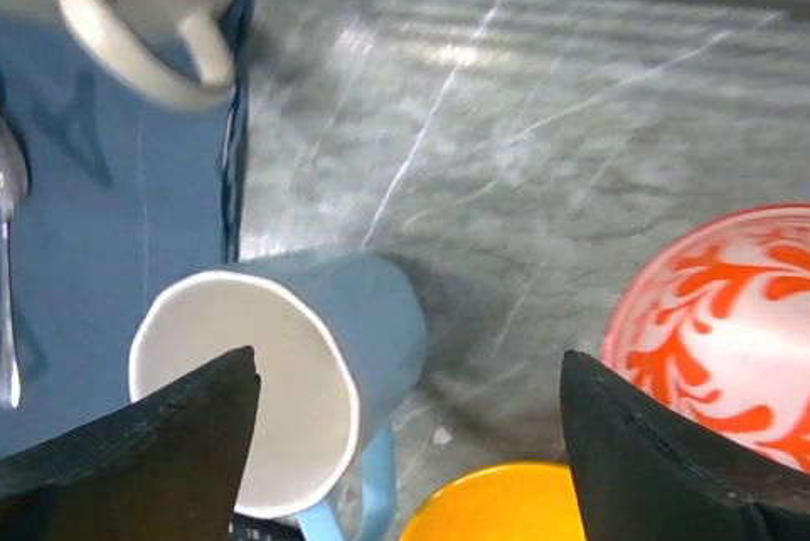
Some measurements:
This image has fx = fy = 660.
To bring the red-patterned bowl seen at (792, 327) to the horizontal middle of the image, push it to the left.
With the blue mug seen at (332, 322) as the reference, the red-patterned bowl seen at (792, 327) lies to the right in the picture.
